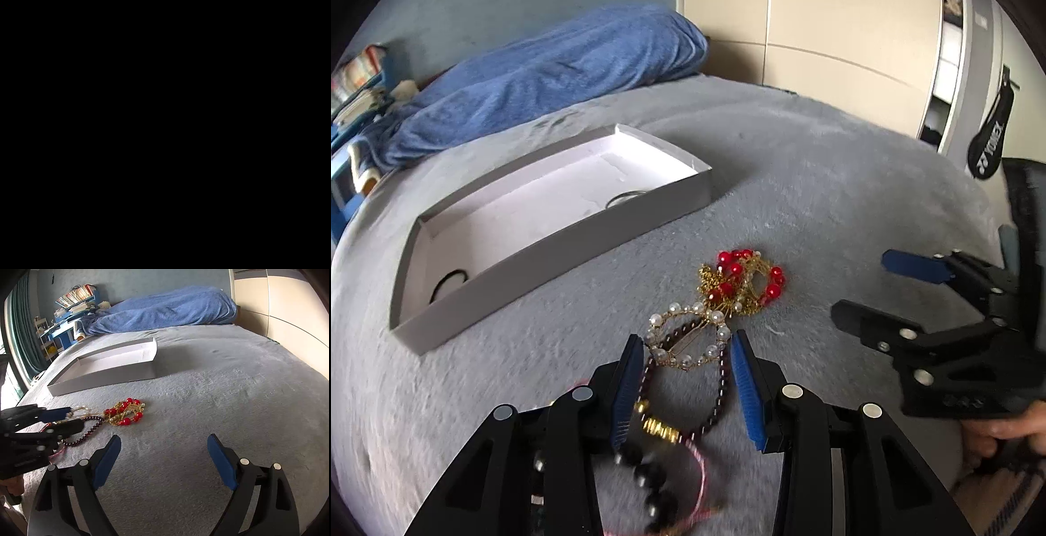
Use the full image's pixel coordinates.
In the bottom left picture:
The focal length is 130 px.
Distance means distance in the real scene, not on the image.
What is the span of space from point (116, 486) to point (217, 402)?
16.6 centimetres

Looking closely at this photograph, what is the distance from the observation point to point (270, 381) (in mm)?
193

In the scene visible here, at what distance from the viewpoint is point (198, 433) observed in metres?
0.137

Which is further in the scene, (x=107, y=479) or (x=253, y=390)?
(x=253, y=390)

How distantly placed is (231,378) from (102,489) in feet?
0.864

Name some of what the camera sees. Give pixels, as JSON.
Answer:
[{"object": "pearl ring", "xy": [82, 410]}]

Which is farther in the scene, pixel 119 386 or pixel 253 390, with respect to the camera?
pixel 119 386

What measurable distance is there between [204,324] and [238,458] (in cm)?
96.4

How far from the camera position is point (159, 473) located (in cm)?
10.7

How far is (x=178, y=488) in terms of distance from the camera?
0.308 ft

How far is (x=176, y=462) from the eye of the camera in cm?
11.5

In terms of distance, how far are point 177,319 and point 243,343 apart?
0.591 m

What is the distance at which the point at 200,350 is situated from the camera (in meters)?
0.335

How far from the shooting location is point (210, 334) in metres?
0.493

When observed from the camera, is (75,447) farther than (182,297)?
No

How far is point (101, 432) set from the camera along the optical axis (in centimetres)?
15.4

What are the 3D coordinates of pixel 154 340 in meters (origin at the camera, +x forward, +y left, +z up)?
(0.332, 0.023, 0.181)

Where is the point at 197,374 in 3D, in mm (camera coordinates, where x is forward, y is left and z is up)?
(235, -66, 57)
